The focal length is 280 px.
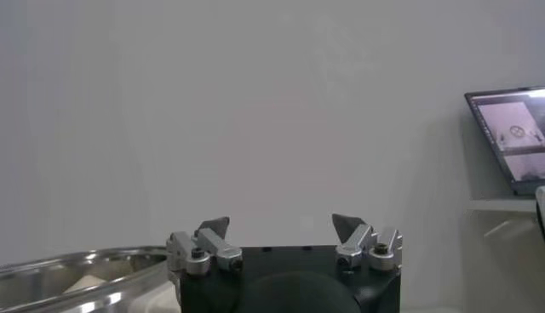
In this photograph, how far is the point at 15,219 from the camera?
614 millimetres

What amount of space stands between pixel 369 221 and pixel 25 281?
60.8 centimetres

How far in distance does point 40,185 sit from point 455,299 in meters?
0.952

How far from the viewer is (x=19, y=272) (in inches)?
15.73

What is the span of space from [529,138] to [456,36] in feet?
0.925

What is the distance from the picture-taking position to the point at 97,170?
2.069 feet

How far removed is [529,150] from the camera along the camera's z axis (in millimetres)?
574

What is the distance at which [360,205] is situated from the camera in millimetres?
619

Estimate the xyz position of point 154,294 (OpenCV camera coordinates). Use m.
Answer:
(-0.112, 0.125, 0.260)

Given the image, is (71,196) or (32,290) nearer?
(32,290)

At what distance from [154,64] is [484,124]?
74.4cm

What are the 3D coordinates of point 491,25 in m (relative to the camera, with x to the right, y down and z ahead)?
(0.527, -0.329, 0.674)

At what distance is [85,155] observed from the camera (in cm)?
63.4

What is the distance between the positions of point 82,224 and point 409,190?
73.3 cm

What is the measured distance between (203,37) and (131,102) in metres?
0.223

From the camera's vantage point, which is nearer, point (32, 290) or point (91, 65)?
point (32, 290)

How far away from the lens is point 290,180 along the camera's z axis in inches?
24.56

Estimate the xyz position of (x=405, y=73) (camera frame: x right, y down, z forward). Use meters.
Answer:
(0.307, -0.206, 0.653)

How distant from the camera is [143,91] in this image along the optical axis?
2.121 feet

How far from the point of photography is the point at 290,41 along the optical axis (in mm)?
651

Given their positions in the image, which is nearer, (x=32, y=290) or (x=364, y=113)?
(x=32, y=290)
